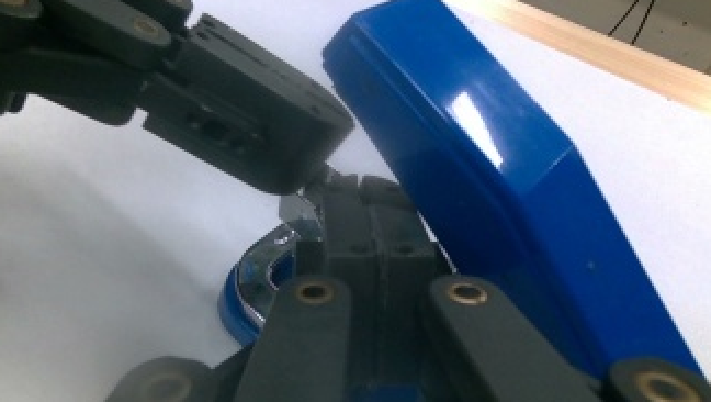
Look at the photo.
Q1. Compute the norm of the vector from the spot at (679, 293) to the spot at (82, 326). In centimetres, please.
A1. approximately 18.3 centimetres

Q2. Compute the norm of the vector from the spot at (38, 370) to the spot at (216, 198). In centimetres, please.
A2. approximately 7.2 centimetres

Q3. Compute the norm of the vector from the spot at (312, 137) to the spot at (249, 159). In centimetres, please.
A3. approximately 1.7 centimetres

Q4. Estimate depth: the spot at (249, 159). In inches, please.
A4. approximately 4.1 inches

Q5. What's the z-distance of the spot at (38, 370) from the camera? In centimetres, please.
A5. approximately 11.5 centimetres

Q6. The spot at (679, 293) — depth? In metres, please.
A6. approximately 0.163 metres

